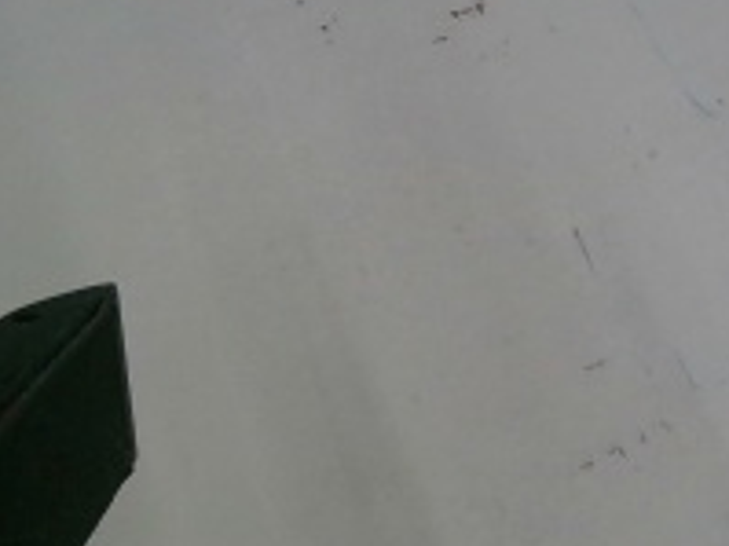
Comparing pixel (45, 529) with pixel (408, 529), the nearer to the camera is pixel (45, 529).
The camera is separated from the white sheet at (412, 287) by 25.7 cm.
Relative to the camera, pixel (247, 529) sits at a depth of 23.4 cm.
